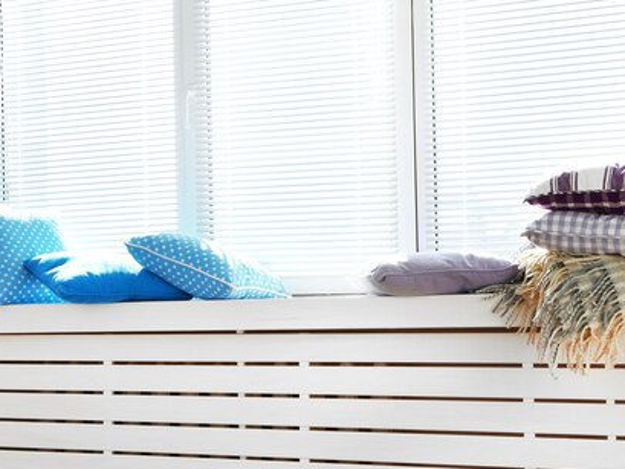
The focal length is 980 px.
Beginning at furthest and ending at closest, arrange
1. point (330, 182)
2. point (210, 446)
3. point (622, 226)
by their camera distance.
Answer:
point (330, 182), point (210, 446), point (622, 226)

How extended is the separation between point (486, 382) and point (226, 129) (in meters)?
1.15

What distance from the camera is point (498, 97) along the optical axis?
2.61 m

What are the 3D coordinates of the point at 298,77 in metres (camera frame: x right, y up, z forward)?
(-0.04, 0.44, 2.78)

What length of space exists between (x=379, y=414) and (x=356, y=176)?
2.57 ft

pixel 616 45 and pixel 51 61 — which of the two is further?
pixel 51 61

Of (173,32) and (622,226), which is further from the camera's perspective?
(173,32)

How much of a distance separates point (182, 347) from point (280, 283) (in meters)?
0.35

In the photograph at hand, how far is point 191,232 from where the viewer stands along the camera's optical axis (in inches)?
112

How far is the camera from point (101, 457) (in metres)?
2.40

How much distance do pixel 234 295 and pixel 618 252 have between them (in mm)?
886

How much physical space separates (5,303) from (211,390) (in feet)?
2.03

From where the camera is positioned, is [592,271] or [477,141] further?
[477,141]

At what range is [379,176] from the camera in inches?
106

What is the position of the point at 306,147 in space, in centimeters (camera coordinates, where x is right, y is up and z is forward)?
(-2, 24, 277)

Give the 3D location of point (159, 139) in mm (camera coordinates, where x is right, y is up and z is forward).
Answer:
(-449, 278, 2905)

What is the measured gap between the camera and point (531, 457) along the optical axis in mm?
2051

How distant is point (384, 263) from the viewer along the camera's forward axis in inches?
85.8

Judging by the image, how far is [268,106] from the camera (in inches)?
110

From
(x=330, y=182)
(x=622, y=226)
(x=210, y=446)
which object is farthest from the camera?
(x=330, y=182)

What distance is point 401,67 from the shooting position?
8.79 feet

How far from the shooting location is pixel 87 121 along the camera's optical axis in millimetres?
2977

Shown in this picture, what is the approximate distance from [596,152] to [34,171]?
5.44ft
